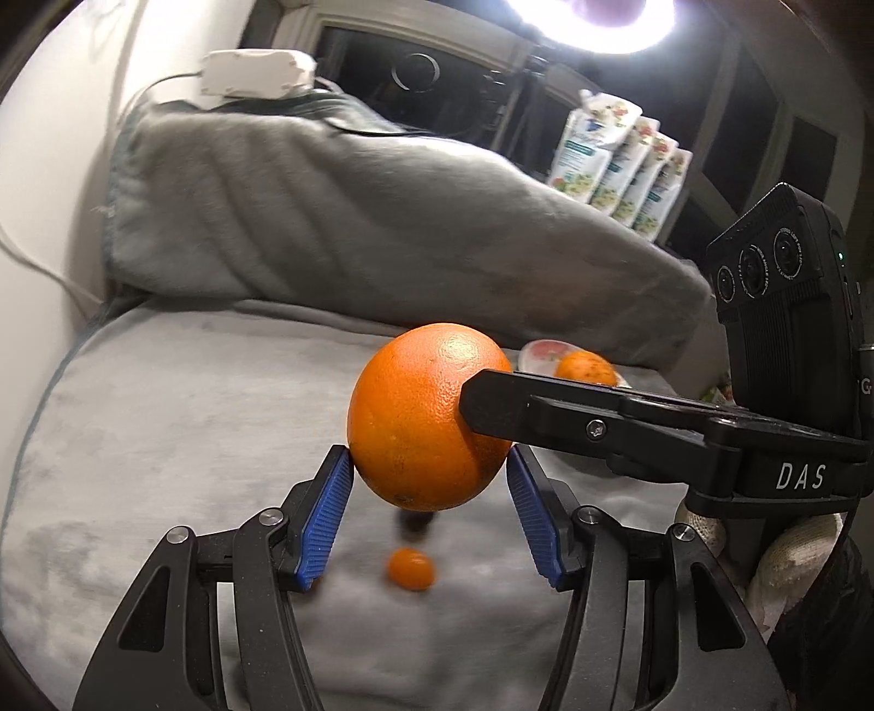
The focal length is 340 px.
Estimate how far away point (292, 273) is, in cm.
29.3
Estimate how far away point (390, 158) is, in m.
0.239
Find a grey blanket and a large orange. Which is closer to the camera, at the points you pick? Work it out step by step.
Grey blanket: pixel (241, 200), depth ~ 23.7 cm
Large orange: pixel (414, 450), depth ~ 9.9 cm
Compare the depths: 9.9 < 23.7
Closer: large orange
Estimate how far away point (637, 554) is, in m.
0.061
